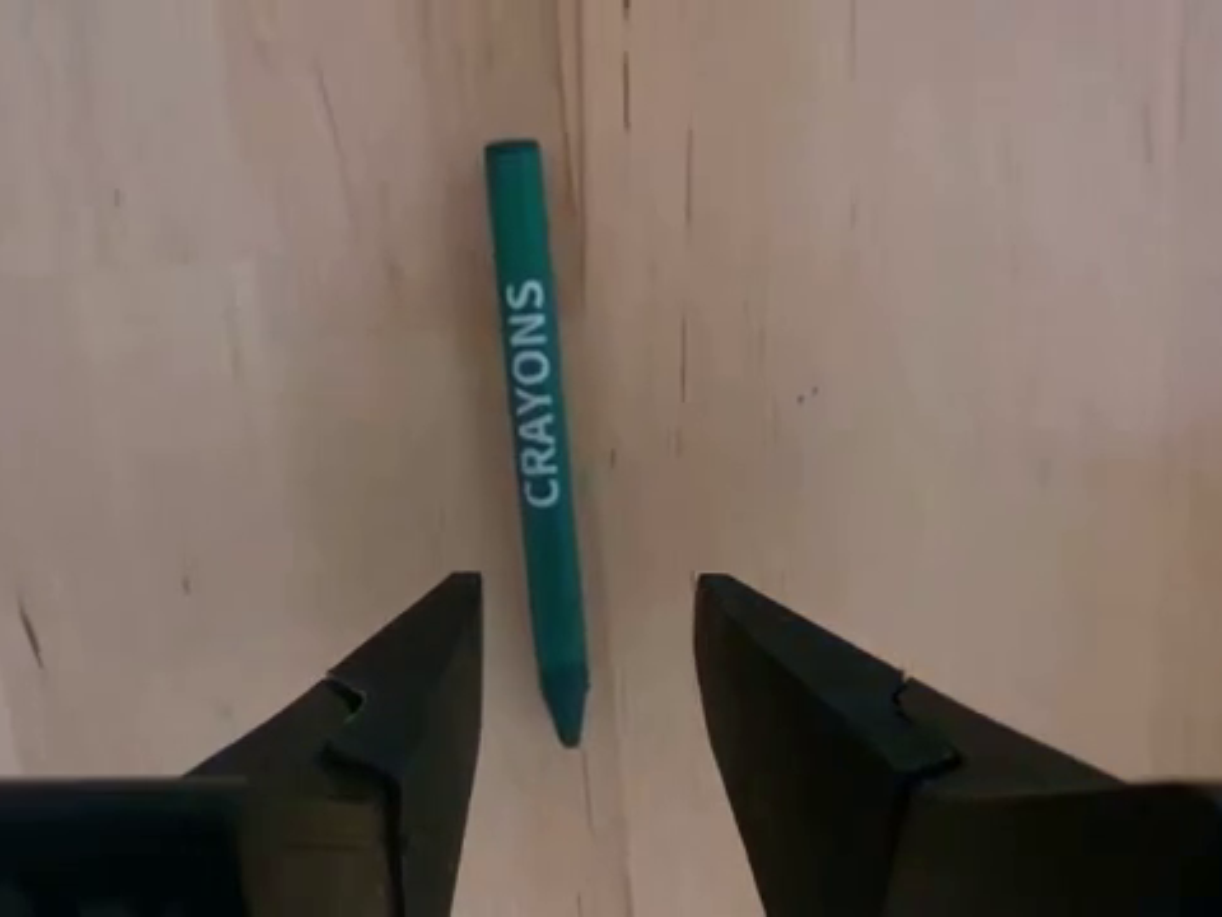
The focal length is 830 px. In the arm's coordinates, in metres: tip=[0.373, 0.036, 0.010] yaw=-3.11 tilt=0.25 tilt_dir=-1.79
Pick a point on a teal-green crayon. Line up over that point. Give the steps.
Teal-green crayon: at (538, 485)
Spot straight below the gripper: (591, 581)
Error right in the picture ≈ -0.008 m
Error up in the picture ≈ 0.014 m
Picture right, in the arm's axes = (cos(yaw), sin(yaw)) = (cos(-3.11), sin(-3.11)) = (-1.000, -0.032)
Picture up, in the arm's axes = (-sin(yaw), cos(yaw)) = (0.032, -1.000)
Move = error right × picture right + error up × picture up = -0.008 × (-1.000, -0.032) + 0.014 × (0.032, -1.000) = (0.008, -0.014) m
Goal = tip + move = (0.373, 0.036) + (0.008, -0.014) = (0.381, 0.022) m
Distance to move = √(0.008² + (-0.014)²) = 0.016 m
Lined up to begin with (within 0.02 m)? 0.016 < 0.02, so yes
